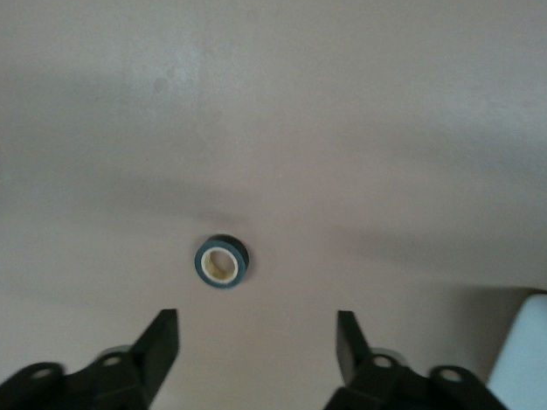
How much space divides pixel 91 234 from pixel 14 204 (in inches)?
3.69

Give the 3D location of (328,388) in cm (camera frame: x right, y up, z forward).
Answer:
(6.2, -21.0, 38.1)

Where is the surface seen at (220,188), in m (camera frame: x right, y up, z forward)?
(-0.052, 0.016, 0.334)

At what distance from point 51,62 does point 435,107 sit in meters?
0.354

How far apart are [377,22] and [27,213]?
0.404 metres

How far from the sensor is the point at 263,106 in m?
0.306

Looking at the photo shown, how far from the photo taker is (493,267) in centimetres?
31.4

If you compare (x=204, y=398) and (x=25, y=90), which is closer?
(x=25, y=90)

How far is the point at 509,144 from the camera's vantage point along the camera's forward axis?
28.3cm

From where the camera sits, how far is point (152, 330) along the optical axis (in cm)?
13.3

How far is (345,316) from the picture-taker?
147 mm

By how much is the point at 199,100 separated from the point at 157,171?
0.083 m

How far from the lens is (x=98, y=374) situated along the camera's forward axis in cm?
10.3

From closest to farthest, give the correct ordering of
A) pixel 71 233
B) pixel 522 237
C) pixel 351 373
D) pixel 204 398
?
pixel 351 373 < pixel 522 237 < pixel 71 233 < pixel 204 398

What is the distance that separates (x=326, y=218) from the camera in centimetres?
32.6

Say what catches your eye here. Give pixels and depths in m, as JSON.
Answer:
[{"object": "dark tape roll", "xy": [221, 261], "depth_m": 0.356}]

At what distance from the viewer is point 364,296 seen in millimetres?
343

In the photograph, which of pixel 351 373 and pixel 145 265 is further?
pixel 145 265
